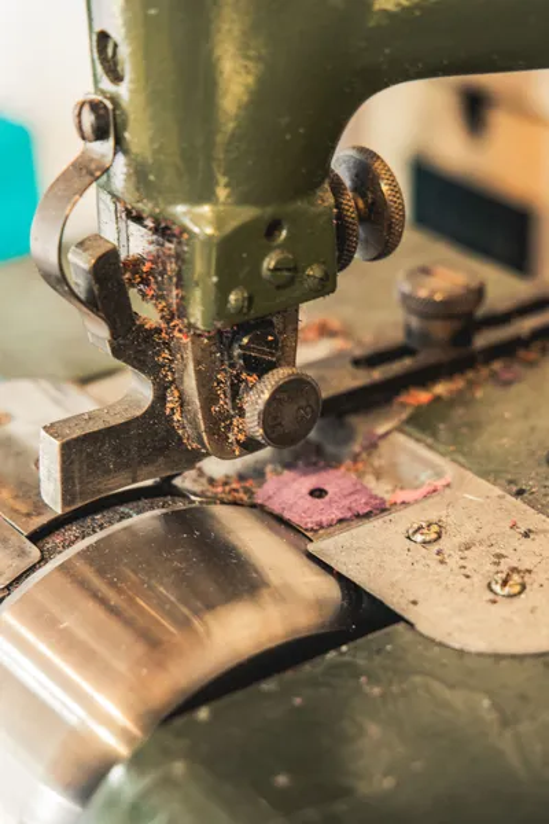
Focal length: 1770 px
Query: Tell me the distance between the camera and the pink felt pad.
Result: 40.5 cm from the camera.
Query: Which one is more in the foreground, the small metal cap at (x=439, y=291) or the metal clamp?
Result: The nearer one is the metal clamp.
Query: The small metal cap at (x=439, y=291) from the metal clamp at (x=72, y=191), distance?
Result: It comes to 14.6 cm.
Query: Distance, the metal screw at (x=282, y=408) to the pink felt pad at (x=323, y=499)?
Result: Best guess: 4.0 cm.
